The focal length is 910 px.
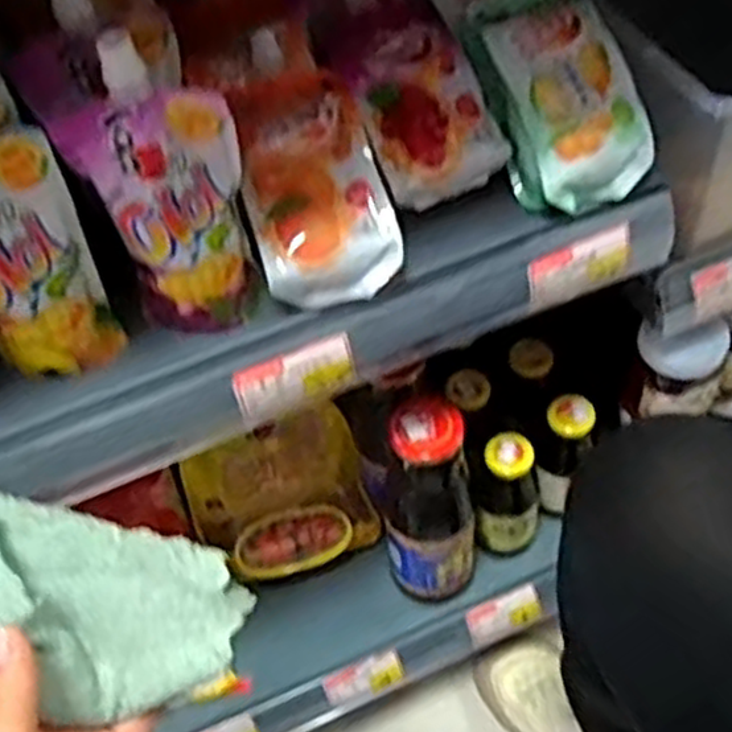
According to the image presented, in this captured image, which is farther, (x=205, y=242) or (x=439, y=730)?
(x=439, y=730)

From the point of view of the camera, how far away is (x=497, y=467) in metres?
0.753

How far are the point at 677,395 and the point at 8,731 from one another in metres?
0.585

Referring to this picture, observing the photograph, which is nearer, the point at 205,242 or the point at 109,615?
the point at 109,615

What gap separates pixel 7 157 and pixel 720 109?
0.399 meters

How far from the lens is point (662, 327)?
0.677 m

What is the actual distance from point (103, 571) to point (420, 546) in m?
0.412

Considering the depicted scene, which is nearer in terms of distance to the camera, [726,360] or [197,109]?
[197,109]

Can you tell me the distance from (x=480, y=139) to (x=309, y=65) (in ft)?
0.374

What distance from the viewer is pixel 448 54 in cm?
57.6

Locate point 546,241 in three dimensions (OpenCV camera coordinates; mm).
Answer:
(111, -75, 561)

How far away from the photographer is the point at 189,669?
0.356 meters

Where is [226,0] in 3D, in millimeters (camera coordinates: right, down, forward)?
(-83, -217, 575)

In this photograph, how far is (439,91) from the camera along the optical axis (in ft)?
1.860

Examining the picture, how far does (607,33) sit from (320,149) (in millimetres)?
191

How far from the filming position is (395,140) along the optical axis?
1.822 ft

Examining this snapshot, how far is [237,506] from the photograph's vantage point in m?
0.788

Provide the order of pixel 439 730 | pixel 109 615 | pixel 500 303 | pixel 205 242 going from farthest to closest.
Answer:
pixel 439 730
pixel 500 303
pixel 205 242
pixel 109 615

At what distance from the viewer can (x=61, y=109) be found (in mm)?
511

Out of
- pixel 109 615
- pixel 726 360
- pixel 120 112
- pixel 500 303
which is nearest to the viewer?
pixel 109 615

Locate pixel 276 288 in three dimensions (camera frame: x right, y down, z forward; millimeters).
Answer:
(-49, -42, 518)

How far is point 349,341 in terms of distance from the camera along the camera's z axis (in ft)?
1.789

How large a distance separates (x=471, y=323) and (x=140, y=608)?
11.22 inches
